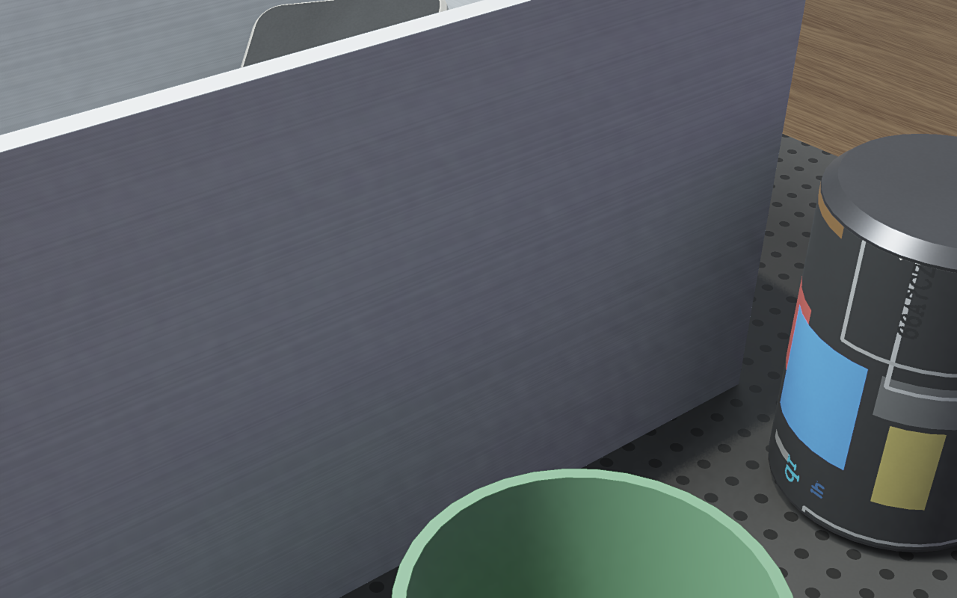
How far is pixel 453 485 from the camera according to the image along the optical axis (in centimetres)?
40.4

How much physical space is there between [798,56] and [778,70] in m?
1.840

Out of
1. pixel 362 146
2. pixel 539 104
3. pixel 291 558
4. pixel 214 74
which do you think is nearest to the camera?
pixel 362 146

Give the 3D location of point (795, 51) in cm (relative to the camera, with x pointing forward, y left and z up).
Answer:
(40.9, -9.6, 7.5)

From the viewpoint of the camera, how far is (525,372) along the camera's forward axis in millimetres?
400

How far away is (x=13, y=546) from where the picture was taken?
309 millimetres

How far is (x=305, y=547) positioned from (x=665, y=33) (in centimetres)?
17.2

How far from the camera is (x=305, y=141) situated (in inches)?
12.06

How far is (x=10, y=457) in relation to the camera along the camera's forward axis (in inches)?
11.66

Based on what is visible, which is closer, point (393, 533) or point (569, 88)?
point (569, 88)

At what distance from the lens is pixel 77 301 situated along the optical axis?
28.8 cm

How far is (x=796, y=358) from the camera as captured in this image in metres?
0.410

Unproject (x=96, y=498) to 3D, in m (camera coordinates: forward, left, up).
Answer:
(0.318, 0.090, -0.047)

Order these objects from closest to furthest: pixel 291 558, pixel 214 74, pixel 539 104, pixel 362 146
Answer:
1. pixel 362 146
2. pixel 539 104
3. pixel 291 558
4. pixel 214 74

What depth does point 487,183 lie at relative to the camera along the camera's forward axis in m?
0.351

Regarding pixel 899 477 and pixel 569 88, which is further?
pixel 899 477

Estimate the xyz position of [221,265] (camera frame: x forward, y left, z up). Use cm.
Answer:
(30.8, 5.9, 0.8)

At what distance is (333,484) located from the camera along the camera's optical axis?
1.209ft

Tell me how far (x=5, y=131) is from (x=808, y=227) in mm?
323

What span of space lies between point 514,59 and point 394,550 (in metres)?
0.153

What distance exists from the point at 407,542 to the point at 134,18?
21.6cm

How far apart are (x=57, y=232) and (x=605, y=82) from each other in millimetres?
154

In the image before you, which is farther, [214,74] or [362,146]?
[214,74]
